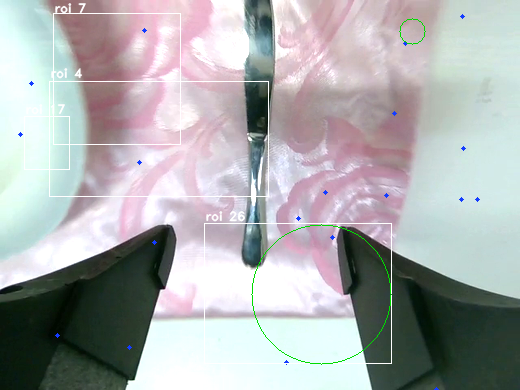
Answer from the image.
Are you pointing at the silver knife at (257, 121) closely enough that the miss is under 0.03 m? yes
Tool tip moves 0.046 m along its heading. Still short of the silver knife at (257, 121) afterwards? yes
